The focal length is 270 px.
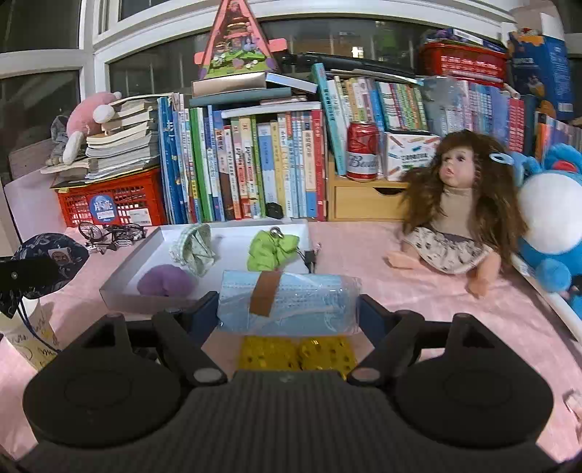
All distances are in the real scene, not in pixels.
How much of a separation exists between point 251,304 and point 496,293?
365mm

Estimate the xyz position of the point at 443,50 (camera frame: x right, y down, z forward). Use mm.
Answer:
(341, -394, 420)

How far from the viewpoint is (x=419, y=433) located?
3.6cm

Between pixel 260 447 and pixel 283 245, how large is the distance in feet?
1.04

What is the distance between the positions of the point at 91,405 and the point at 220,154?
55.9 cm

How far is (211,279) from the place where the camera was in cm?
38.9

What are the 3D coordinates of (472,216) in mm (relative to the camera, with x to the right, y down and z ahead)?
(281, -22, 343)

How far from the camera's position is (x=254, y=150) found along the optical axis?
549 mm

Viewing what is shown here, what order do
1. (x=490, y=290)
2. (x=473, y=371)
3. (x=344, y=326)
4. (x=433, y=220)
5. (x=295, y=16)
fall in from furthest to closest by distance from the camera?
(x=295, y=16)
(x=433, y=220)
(x=490, y=290)
(x=344, y=326)
(x=473, y=371)

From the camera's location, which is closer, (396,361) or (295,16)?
(396,361)

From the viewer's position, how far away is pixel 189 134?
516 mm

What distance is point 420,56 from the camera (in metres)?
0.52

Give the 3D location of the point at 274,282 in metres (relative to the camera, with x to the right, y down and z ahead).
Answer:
(-0.007, 0.027, 0.142)

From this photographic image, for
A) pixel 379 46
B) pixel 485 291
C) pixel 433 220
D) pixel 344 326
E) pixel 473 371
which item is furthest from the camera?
pixel 379 46

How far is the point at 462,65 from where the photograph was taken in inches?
16.60

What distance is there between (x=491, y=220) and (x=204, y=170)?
1.797 feet

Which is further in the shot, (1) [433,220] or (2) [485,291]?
(1) [433,220]

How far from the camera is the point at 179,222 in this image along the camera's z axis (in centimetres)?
60.1

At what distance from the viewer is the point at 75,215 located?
0.59 meters

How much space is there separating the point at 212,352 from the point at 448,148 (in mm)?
439

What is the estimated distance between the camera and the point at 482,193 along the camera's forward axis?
0.33 metres

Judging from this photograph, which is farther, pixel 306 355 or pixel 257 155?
pixel 257 155

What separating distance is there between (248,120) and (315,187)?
19.8 centimetres
